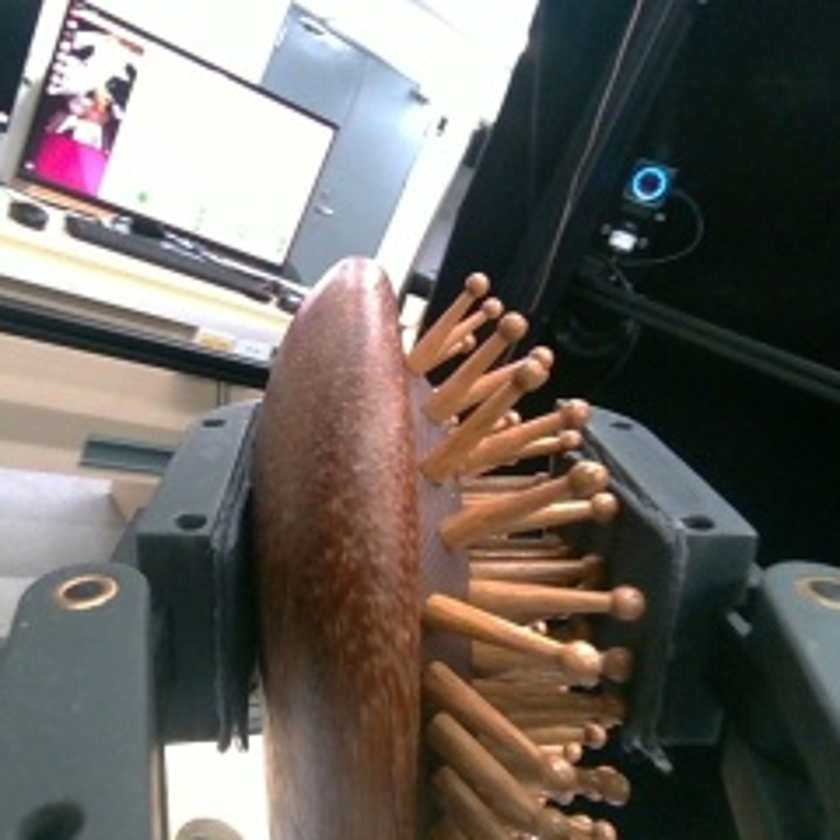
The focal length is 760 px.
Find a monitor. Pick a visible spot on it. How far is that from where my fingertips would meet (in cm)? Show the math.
Where the fingertips would meet: pixel (398, 470), depth ≈ 11.4 cm
Monitor: pixel (166, 145), depth ≈ 159.5 cm
Ahead = object depth − fingertip depth = 159.5 − 11.4 = 148.1 cm
Right of the fingertips ≈ -36.3 cm
Down from the fingertips ≈ -58.7 cm
Distance = √(ahead² + right² + down²) = √(148.1² + (-36.3)² + (-58.7)²) = 163.4 cm
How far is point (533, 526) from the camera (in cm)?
9.1
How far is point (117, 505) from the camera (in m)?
2.095
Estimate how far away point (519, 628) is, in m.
0.082
